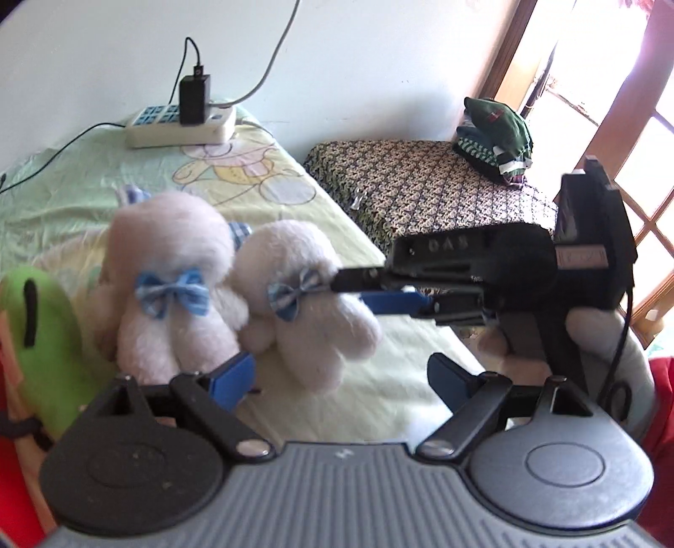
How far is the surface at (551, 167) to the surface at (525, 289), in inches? 83.7 inches
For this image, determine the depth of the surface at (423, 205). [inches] 24.9 inches
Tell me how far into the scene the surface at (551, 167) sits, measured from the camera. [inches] 65.9 inches
